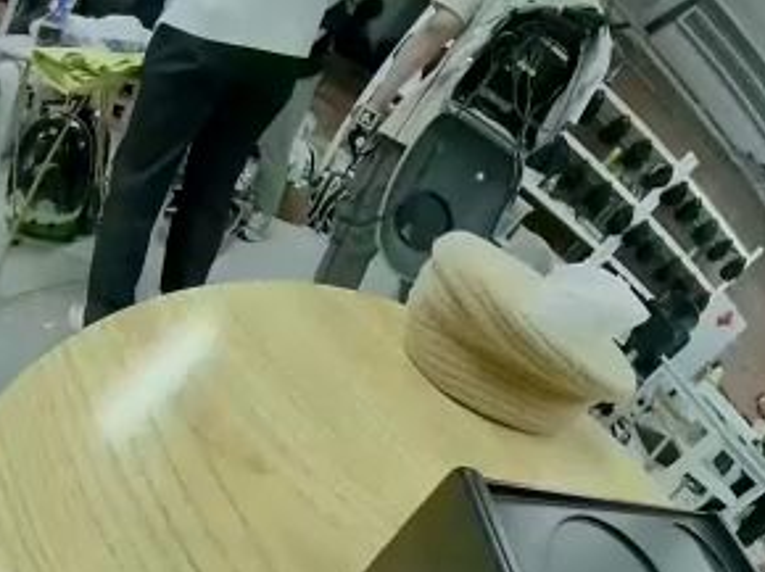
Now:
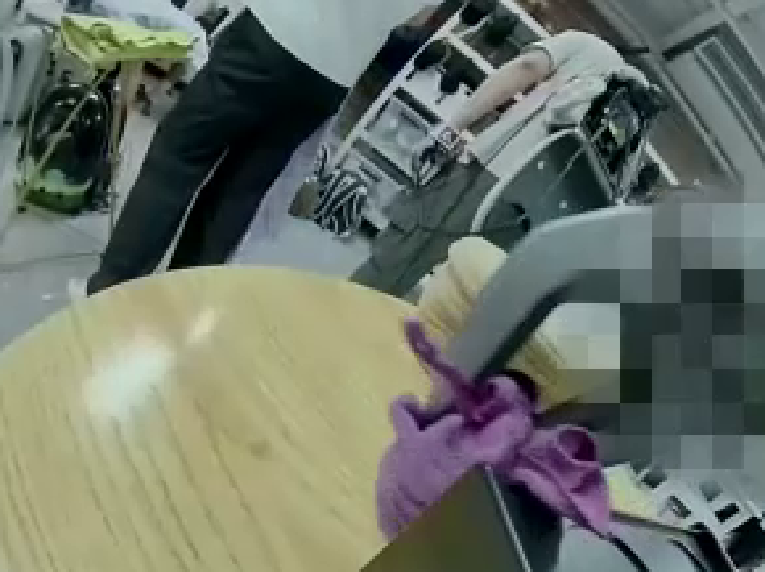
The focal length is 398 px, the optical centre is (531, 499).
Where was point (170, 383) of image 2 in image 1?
[165, 408]
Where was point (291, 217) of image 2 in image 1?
[283, 223]
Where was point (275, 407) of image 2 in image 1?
[270, 420]
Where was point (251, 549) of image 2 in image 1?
[254, 565]
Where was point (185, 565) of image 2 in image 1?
out of view
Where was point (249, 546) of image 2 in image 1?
[251, 563]
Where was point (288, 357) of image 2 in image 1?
[280, 369]
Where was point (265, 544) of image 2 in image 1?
[267, 559]
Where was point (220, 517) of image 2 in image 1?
[221, 536]
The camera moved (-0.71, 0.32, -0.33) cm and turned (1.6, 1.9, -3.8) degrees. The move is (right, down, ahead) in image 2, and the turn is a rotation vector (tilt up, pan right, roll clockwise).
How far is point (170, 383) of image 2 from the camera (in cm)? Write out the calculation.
Same point in image 1: (165, 408)
Lens distortion: too large to triangulate
Depth ≈ 14.9 cm
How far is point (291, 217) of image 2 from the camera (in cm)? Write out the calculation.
Same point in image 1: (283, 223)
Lens distortion: too large to triangulate
Depth ≈ 191.9 cm
